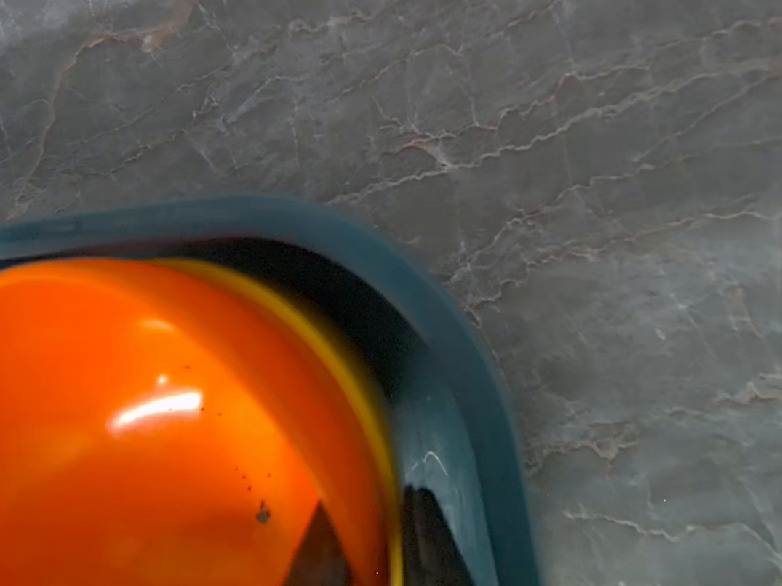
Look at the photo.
[request] Quick sanity check: is the orange bowl at column 107, row 443 closer than 5 inches to the end effector tips? Reply YES or NO.
[reply] YES
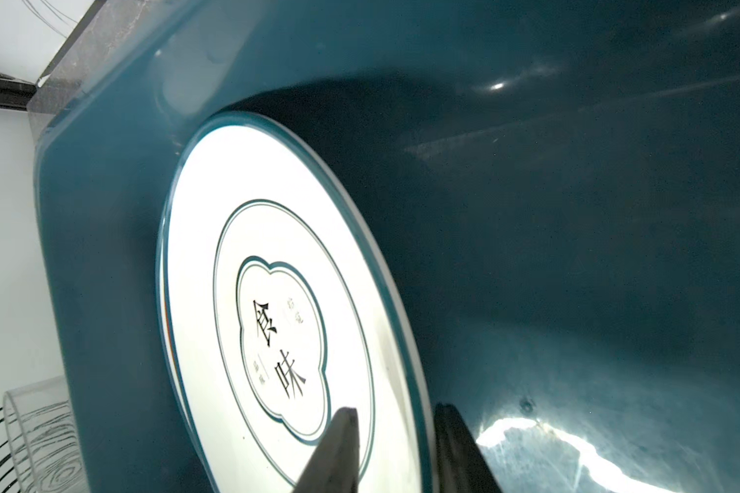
[request] Quick sanity check: is the dark teal plastic bin at column 597, row 144 closer than 1.9 inches to the end effector tips? Reply YES or NO.
[reply] NO
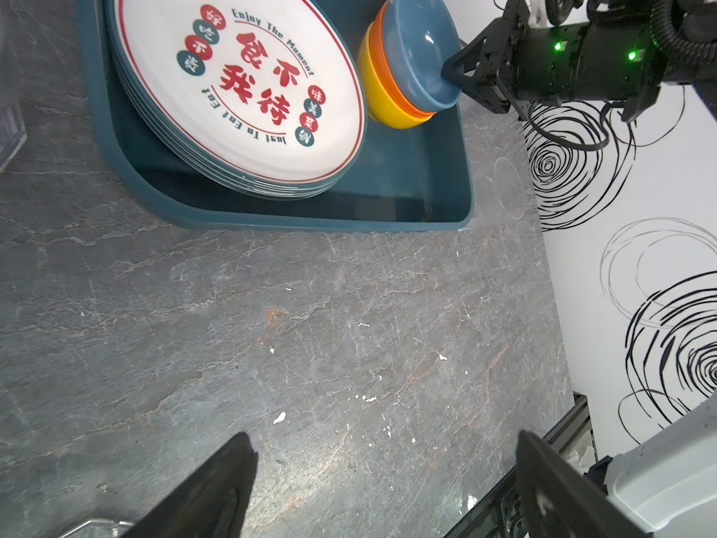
[request] Quick sanity check: is the yellow bowl at column 378, row 111 closer than 19 inches to the end effector tips? Reply YES or NO.
[reply] YES
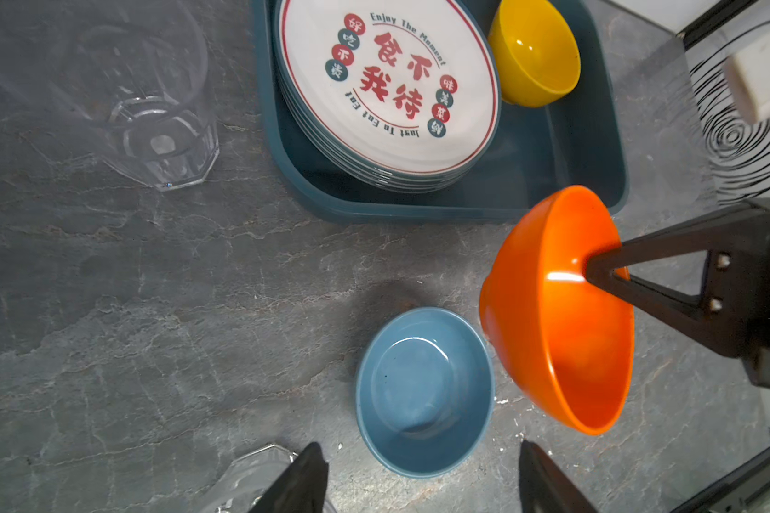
[request] Quick sanity check: is the yellow bowl at column 535, row 51 closer than 39 inches to the end effector tips? Reply YES or NO.
[reply] YES
